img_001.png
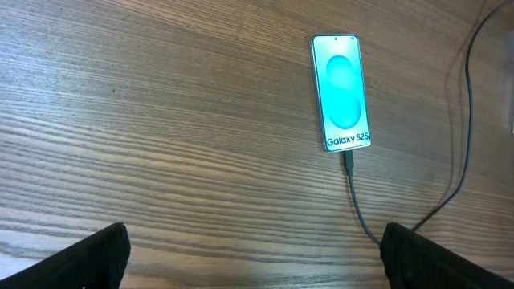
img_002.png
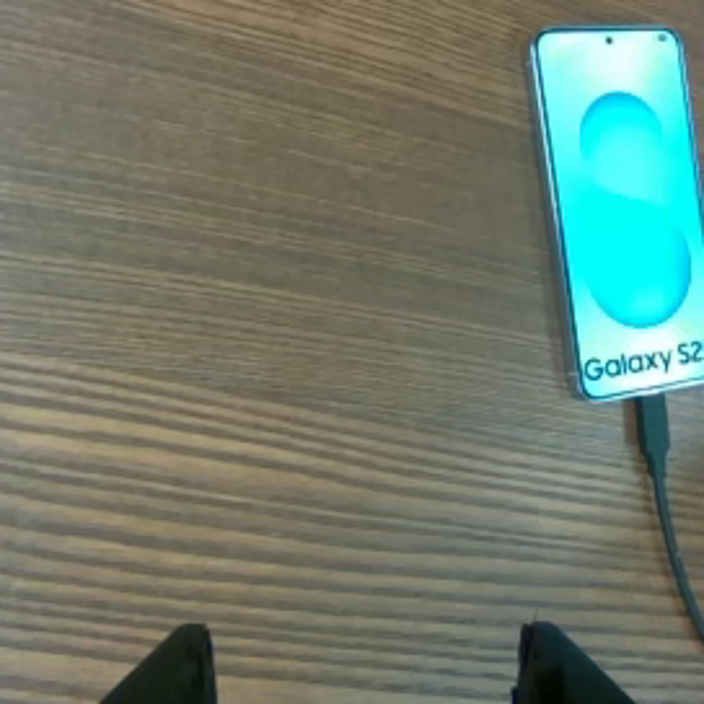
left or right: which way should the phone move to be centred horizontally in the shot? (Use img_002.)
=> left
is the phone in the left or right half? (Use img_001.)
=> right
